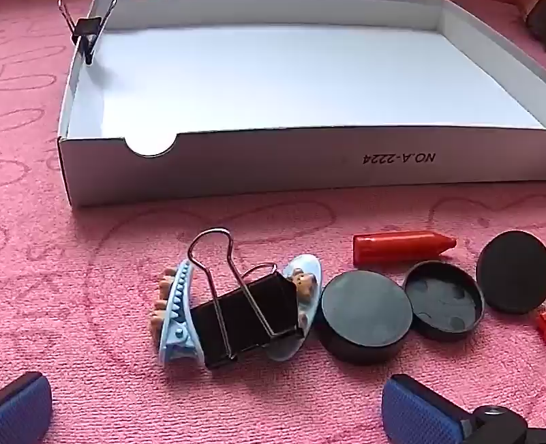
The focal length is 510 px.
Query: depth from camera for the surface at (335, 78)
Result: Roughly 32.1 cm
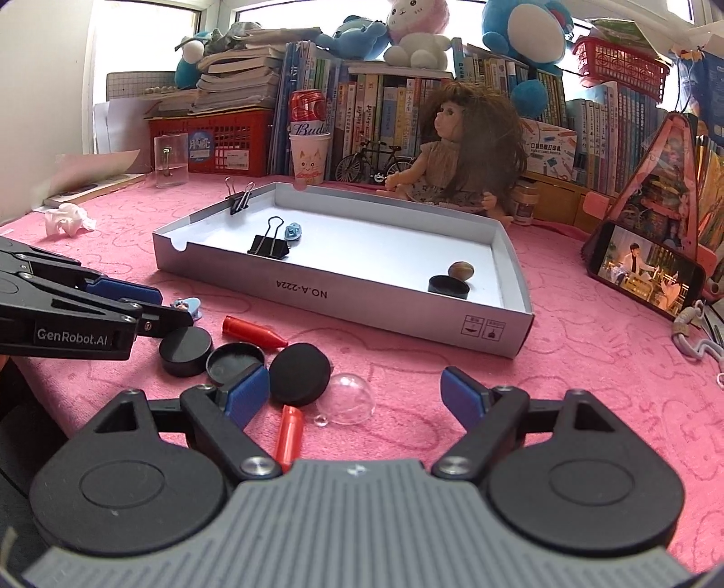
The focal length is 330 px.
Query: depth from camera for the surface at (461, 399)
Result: Roughly 11.0 cm
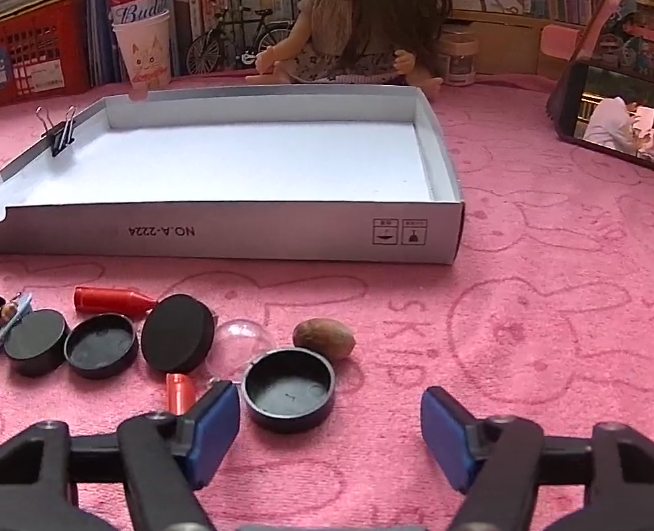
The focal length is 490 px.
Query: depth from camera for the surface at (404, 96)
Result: Roughly 42.0 cm
